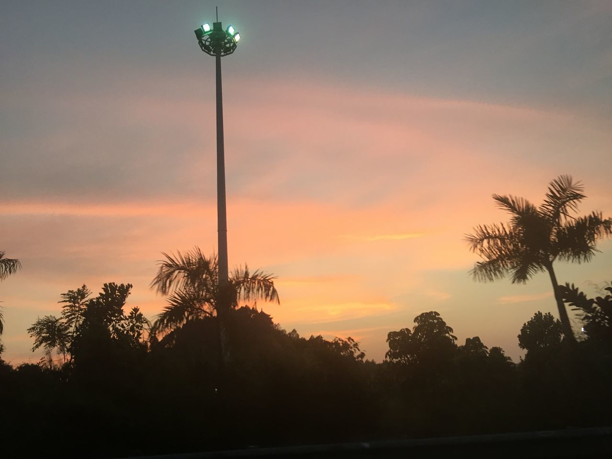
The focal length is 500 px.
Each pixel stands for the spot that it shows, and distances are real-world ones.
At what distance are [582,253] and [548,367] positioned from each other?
12.5 feet

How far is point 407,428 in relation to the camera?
9.25 metres

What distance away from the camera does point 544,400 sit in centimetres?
995

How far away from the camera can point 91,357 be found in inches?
453

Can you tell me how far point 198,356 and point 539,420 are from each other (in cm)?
704

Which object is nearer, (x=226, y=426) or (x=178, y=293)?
(x=226, y=426)

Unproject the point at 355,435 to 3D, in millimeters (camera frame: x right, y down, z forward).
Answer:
(913, 3761, 9109)

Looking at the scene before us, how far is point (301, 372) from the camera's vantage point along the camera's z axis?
9.97 m

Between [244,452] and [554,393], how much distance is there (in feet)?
23.6

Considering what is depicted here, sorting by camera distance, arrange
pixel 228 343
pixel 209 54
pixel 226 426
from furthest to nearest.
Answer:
pixel 209 54
pixel 228 343
pixel 226 426

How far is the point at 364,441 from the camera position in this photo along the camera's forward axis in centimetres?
882

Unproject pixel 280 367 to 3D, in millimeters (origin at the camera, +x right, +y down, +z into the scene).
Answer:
(-500, 2755, 9922)

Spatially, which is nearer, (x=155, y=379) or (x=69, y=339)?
(x=155, y=379)

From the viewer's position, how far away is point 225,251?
15.0m

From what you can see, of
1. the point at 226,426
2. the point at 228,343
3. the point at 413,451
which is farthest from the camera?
the point at 228,343

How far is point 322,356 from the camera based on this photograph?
35.3 ft

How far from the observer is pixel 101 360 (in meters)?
11.3

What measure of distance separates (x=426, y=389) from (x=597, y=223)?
22.5 ft

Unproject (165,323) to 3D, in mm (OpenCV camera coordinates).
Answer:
(-3471, 2316, 12289)

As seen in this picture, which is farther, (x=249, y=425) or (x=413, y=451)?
(x=249, y=425)

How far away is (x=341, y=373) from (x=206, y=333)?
4.74 meters

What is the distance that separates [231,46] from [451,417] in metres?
16.4

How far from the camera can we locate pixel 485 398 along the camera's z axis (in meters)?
10.2
